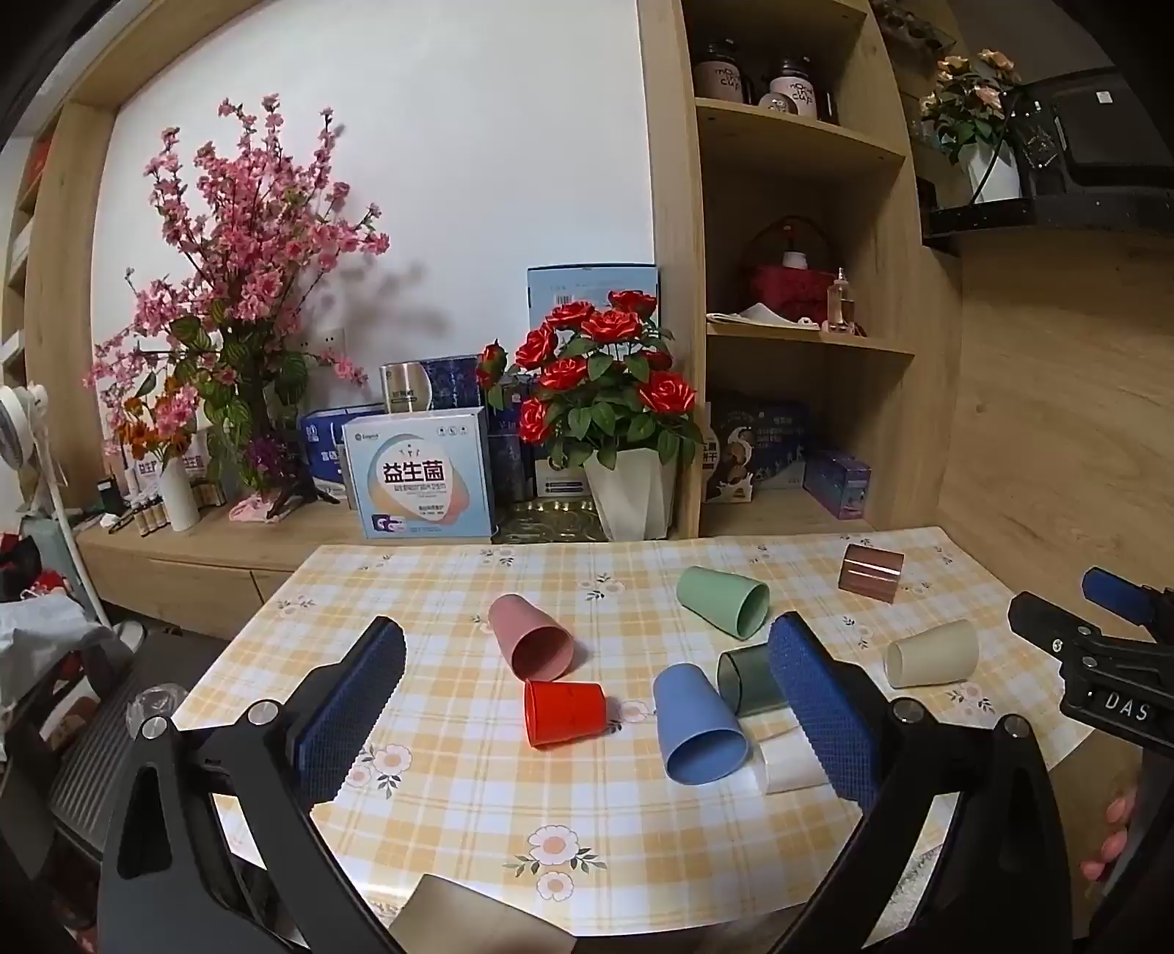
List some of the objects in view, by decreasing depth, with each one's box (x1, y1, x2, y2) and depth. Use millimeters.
- white and blue box: [299, 404, 384, 497]; 959 mm
- white and blue box: [528, 263, 659, 329]; 869 mm
- white and blue box: [343, 408, 495, 539]; 794 mm
- white flower pot: [584, 448, 677, 542]; 736 mm
- red rose bouquet: [478, 291, 701, 470]; 641 mm
- brown cup: [839, 545, 905, 604]; 536 mm
- pink cup: [488, 594, 575, 682]; 480 mm
- light green cup: [677, 567, 770, 640]; 474 mm
- dark green cup: [715, 643, 787, 718]; 366 mm
- red cup: [524, 680, 607, 748]; 350 mm
- blue cup: [653, 663, 750, 785]; 349 mm
- beige cup: [884, 619, 979, 689]; 346 mm
- beige cup: [751, 728, 828, 795]; 282 mm

